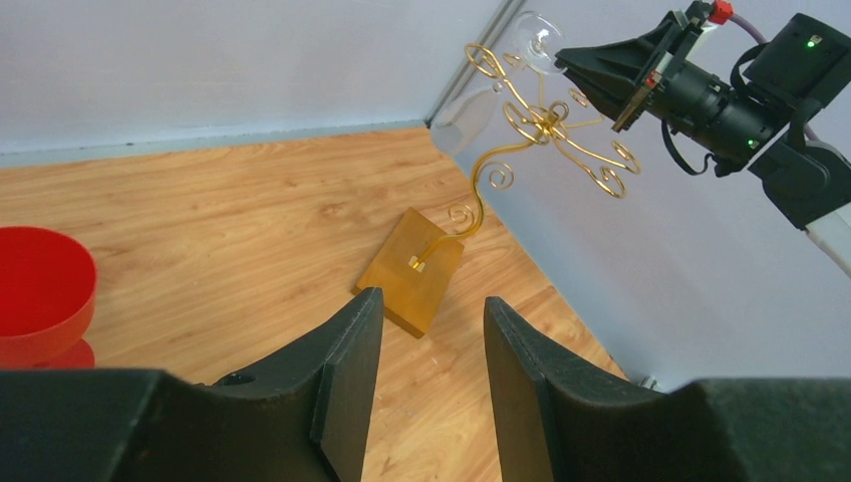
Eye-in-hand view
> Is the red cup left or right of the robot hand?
Left.
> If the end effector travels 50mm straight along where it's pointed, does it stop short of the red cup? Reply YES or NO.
YES.
